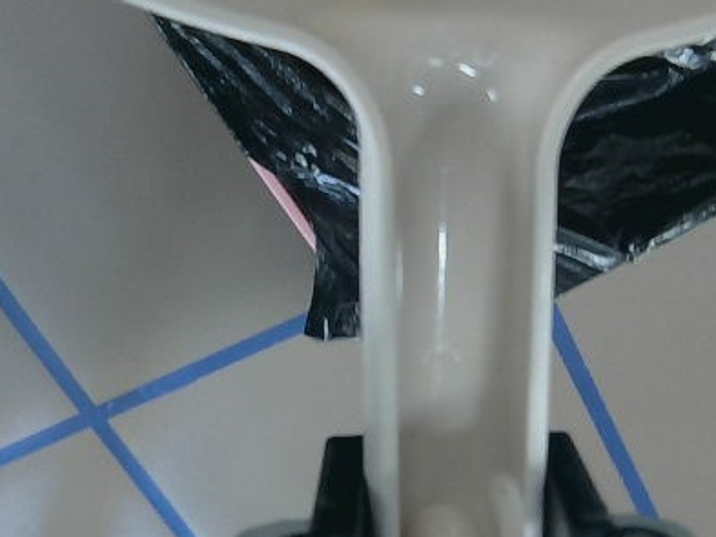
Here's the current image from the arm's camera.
[request] What's the distance to the spot at pixel (656, 281) from the camera position?
A: 410 mm
B: 283 mm
[reply] A
[request] Looking at this photo, what's the depth of the spot at pixel (328, 497)?
A: 190 mm
B: 274 mm
C: 92 mm
D: 132 mm
[reply] D
[request] Could you estimate how far the spot at pixel (312, 97) is from the camera?
A: 1183 mm
B: 279 mm
C: 574 mm
[reply] B
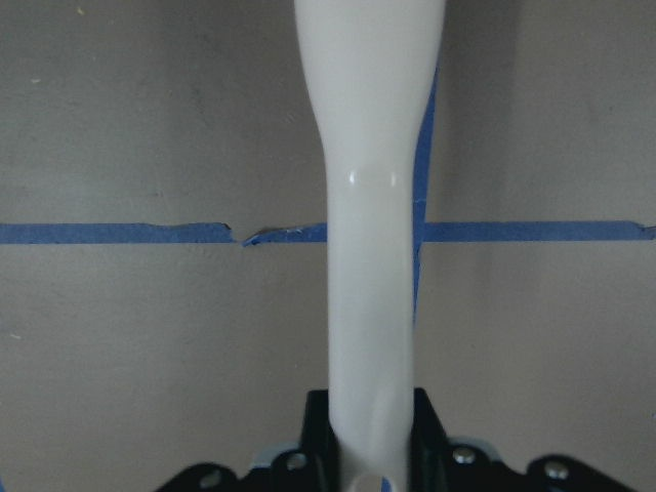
[request] What's the distance to the spot at pixel (216, 48) from the camera position?
A: 307 mm
B: 839 mm
C: 186 mm
D: 507 mm
[reply] C
[request] Looking at this photo, what's the depth of the spot at pixel (521, 364)?
A: 253 mm
B: 387 mm
[reply] A
[request] Could you estimate how far the spot at pixel (258, 114) is from the camera?
A: 196 mm
B: 112 mm
[reply] A
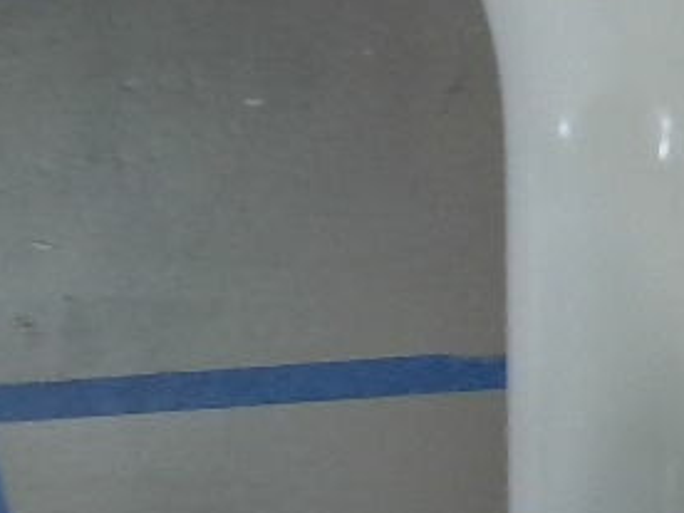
[request] What's the distance to the spot at pixel (288, 343) from the camera position?
A: 126 mm
B: 267 mm
[reply] B
[request] Looking at this photo, what's the depth of the spot at pixel (320, 303)?
A: 262 mm
B: 451 mm
[reply] A
[request] Could you estimate how far the spot at pixel (40, 105) is from the camera?
A: 161 mm
B: 101 mm
C: 64 mm
D: 256 mm
[reply] D
